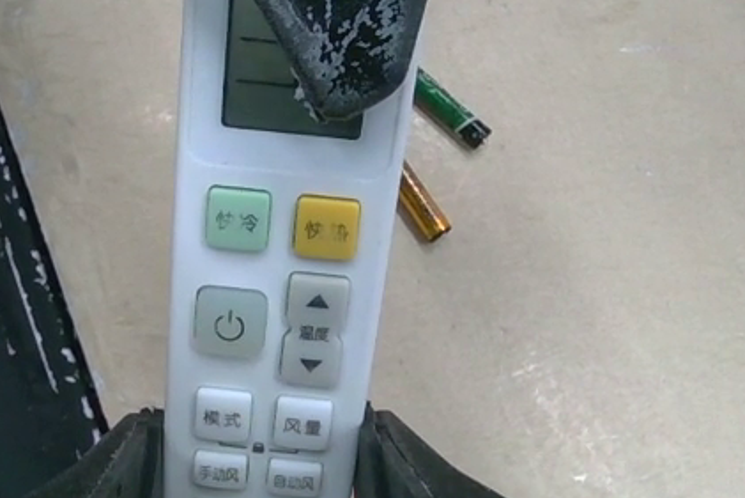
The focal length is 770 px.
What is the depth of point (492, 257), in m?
0.30
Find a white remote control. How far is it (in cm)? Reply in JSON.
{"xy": [287, 179], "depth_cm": 12.2}
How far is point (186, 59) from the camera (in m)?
0.12
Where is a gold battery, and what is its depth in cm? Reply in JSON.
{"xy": [422, 210], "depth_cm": 30.0}
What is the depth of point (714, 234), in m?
0.31
